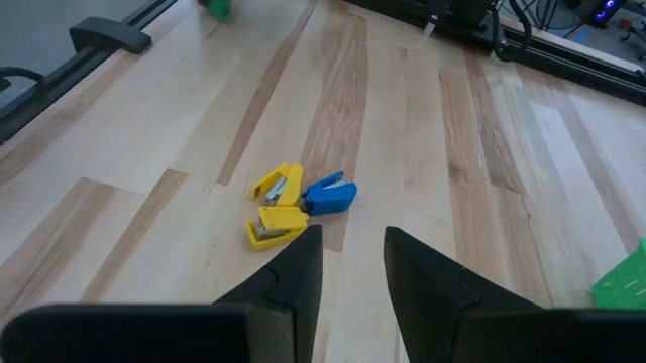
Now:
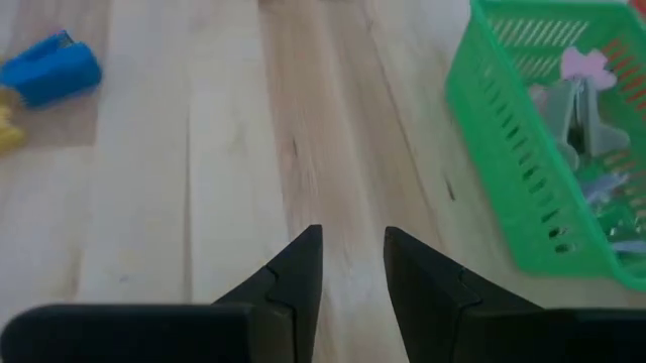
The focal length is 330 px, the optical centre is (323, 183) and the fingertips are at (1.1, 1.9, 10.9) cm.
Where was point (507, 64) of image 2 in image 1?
out of view
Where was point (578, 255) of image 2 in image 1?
out of view
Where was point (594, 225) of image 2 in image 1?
out of view
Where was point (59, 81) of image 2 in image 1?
[334, 204]
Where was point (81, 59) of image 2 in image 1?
[350, 193]
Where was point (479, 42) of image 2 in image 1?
[639, 265]
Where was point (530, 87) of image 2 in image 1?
out of view
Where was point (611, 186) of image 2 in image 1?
out of view
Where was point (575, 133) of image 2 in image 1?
out of view
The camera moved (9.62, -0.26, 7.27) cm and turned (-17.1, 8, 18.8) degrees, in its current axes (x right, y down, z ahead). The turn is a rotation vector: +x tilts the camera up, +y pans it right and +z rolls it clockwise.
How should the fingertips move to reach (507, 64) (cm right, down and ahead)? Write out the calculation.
In image 1: out of view, so can't triangulate
Depth by eye ≈ 15.2 cm
Right of the camera = (x − centre x) × depth / focal length = (507 − 323) × 15.2 / 330 = 8.5 cm
Down from the camera = (y − centre y) × depth / focal length = (64 − 183) × 15.2 / 330 = -5.5 cm
From the fingertips = (right, down, depth) − fingertips = (8.5, -5.5, 15.2) − (1.1, 1.9, 10.9) = (7.4, -7.4, 4.3) cm
Between the fingers? no
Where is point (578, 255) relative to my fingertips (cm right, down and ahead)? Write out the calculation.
In image 1: out of view, so can't triangulate
Depth by eye ≈ 12.9 cm
Right of the camera ≈ 10.1 cm
Down from the camera ≈ 2.9 cm
From the fingertips = (right, down, depth) − fingertips = (10.1, 2.9, 12.9) − (1.1, 1.9, 10.9) = (9.0, 1.0, 2.0) cm
Between the fingers? no
